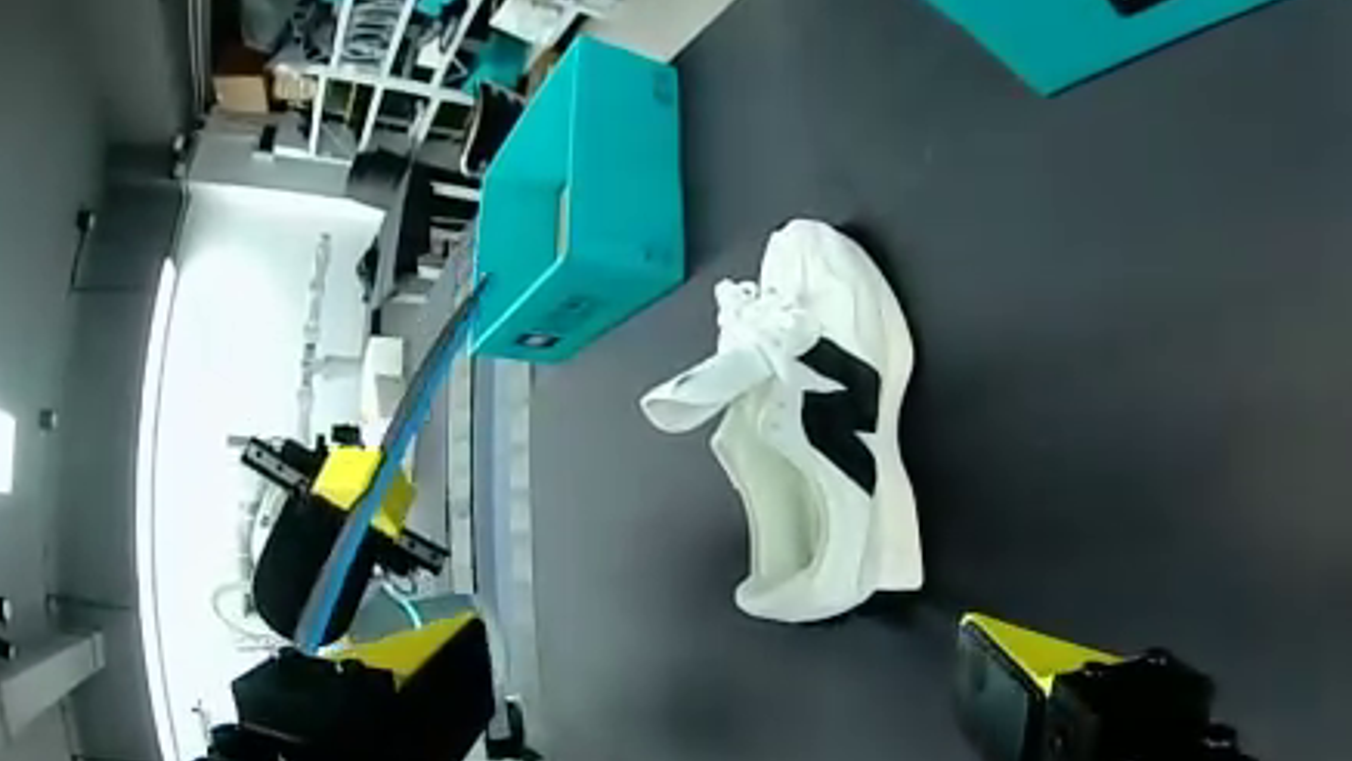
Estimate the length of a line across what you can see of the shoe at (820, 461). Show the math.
Actual size ≈ 23.6 cm
Edges: (735, 283), (883, 590)
Apparent size = √((883 - 735)² + (590 - 283)²) = 341 px
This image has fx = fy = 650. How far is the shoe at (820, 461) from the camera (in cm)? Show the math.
Depth = focal length · actual size / apparent size = 650 · 23.6 / 341 = 45.0 cm
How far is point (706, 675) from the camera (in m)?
0.601
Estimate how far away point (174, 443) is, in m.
3.268
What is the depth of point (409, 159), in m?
3.934
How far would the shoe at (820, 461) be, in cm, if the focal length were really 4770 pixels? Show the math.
Depth = focal length · actual size / apparent size = 4770 · 23.6 / 341 = 330.1 cm
